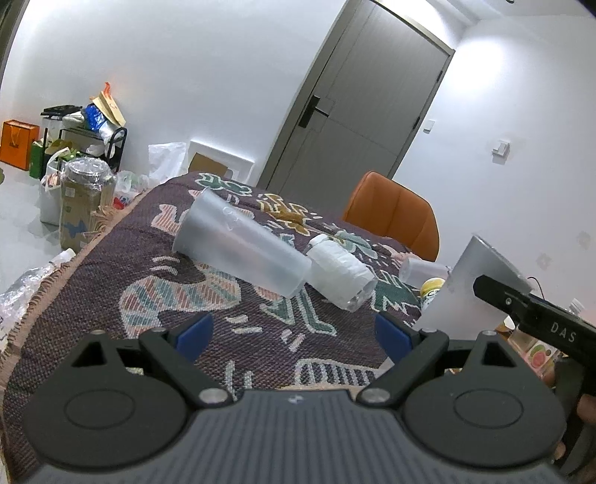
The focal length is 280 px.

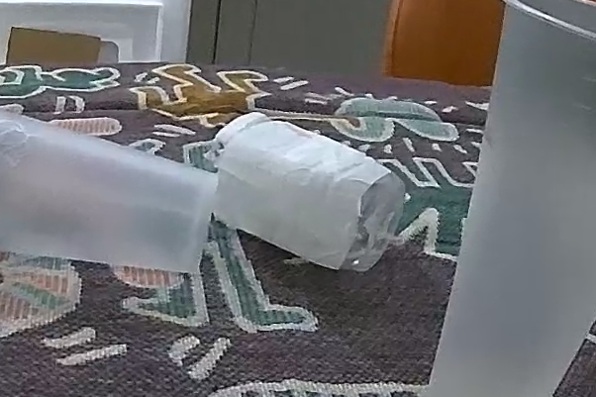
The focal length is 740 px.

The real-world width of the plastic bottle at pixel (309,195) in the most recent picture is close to 6.8 cm.
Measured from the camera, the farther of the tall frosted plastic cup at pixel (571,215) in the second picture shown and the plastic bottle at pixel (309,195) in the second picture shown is the plastic bottle.
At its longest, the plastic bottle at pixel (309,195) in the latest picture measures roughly 11.0 cm.
